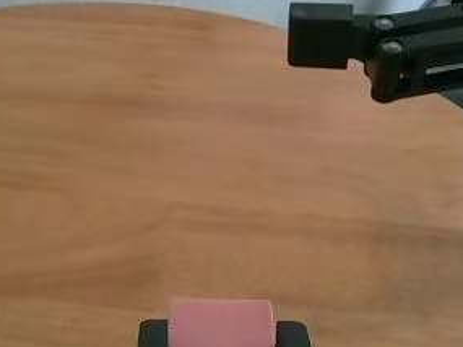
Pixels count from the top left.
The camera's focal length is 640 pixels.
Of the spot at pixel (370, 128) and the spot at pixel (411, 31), the spot at pixel (411, 31) is higher.
